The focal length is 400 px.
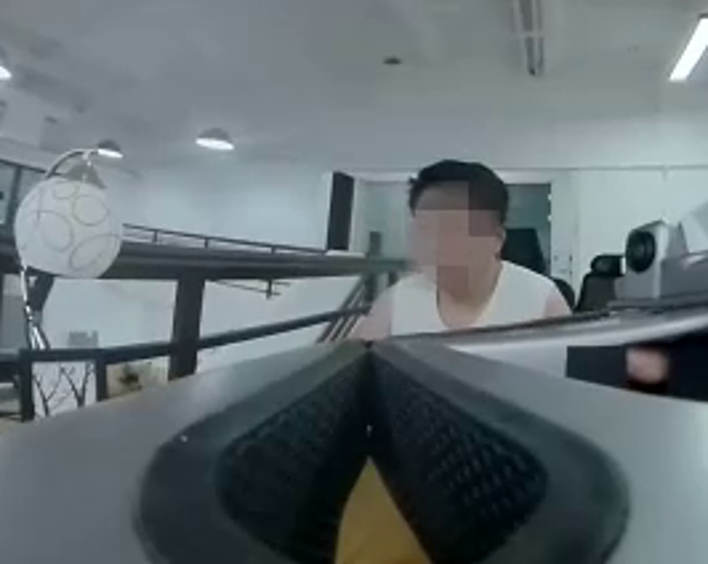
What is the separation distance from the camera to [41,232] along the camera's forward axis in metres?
0.39

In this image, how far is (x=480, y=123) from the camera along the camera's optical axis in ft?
15.04

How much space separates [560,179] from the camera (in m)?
4.46

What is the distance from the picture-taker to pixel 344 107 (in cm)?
496.3

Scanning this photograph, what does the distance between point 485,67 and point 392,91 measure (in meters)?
1.24

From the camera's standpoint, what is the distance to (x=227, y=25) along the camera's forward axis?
3.61 m

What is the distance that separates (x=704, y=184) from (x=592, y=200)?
1427 mm

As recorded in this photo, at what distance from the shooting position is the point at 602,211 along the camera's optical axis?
4317mm

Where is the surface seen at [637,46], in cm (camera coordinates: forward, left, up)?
(330.3, -318.6, 237.2)

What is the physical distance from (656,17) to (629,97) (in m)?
1.25

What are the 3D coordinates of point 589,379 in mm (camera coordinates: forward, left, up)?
(102, -61, -29)

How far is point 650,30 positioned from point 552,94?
1423 mm

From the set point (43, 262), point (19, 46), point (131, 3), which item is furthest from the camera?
point (19, 46)

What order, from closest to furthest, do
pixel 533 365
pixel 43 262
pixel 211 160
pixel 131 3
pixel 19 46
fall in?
pixel 533 365 < pixel 43 262 < pixel 131 3 < pixel 19 46 < pixel 211 160

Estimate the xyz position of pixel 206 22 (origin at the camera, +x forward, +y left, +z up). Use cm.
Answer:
(354.5, 165.3, 267.3)

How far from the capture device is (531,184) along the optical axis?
15.345 feet

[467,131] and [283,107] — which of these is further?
[283,107]

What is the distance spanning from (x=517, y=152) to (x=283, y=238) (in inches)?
138.78

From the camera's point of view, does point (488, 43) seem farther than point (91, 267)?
Yes

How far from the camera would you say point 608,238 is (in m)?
4.34

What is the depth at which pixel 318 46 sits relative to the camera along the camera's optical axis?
3959 mm

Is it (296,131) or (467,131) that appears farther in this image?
(296,131)

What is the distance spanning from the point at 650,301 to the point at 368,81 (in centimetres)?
520.0
